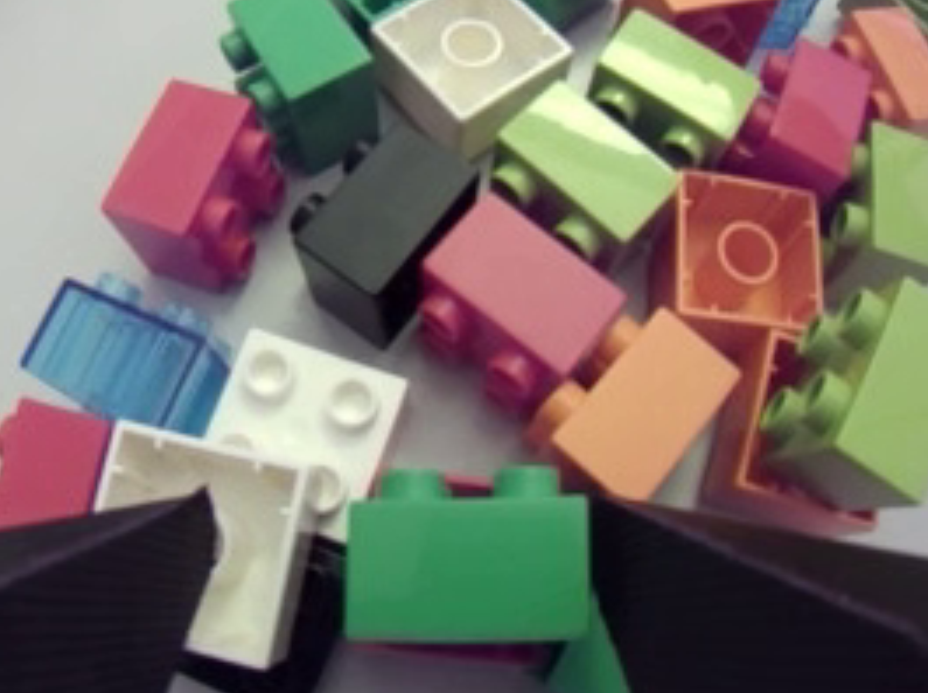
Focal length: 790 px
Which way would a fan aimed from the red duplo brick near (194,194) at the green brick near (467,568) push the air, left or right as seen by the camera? right
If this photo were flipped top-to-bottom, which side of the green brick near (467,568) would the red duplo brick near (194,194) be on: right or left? left
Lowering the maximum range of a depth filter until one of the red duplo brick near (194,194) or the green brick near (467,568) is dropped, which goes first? the red duplo brick
